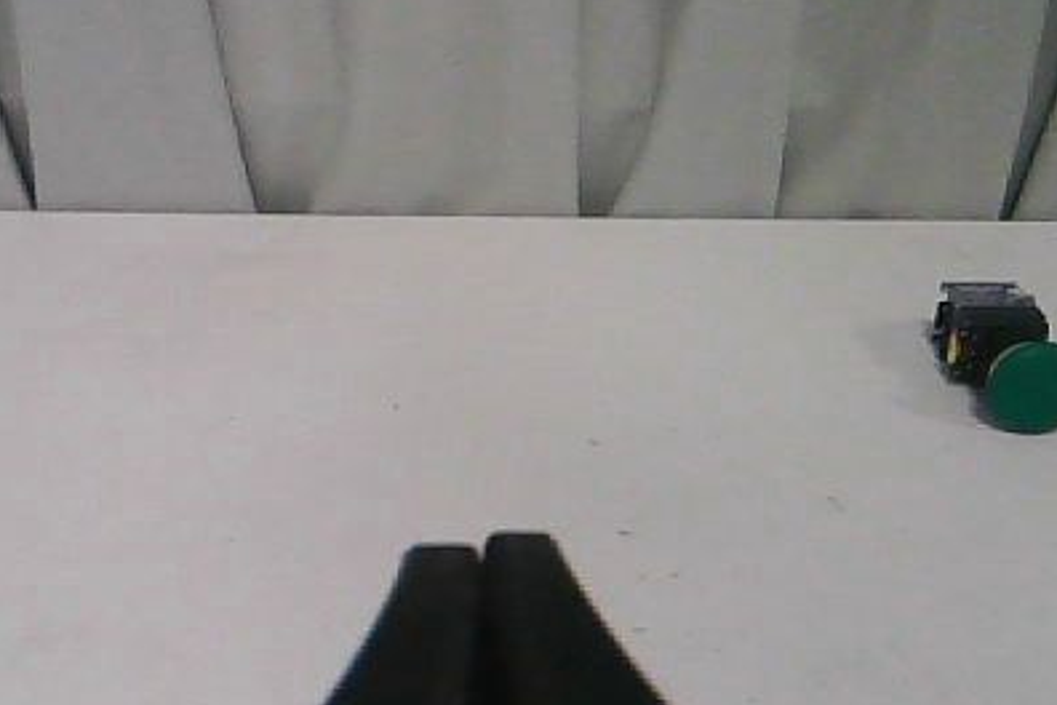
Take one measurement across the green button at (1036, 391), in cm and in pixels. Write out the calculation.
Real size ≈ 3.5 cm
Opposite edges: (1036, 343), (1036, 431)
Size in the image = 431 - 343 = 88 px
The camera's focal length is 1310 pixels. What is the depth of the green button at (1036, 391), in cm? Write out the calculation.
Distance = focal length × real size / size in the image = 1310 × 3.5 / 88 = 52.1 cm
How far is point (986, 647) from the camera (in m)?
0.41
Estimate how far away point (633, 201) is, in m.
0.68
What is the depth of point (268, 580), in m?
0.44
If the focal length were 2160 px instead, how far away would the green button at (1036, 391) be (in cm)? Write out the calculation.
Distance = focal length × real size / size in the image = 2160 × 3.5 / 88 = 85.9 cm
